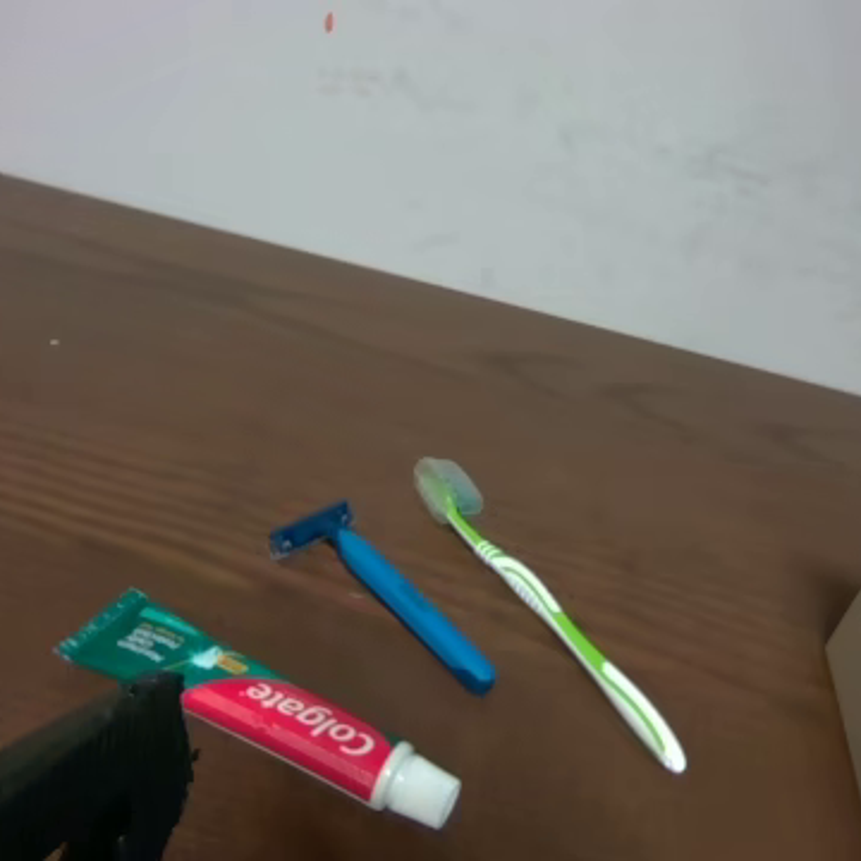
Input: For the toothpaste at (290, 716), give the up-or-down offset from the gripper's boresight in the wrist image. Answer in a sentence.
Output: Seen from the wrist camera, the toothpaste at (290, 716) sits off the gripper axis vertically, at 124 mm down.
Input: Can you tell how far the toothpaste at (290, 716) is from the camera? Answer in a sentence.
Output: Judging by eye, the toothpaste at (290, 716) is 255 mm from the camera.
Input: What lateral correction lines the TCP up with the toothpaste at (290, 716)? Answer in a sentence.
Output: Measured left/right from the fingertips, the toothpaste at (290, 716) sits 83 mm to the left.
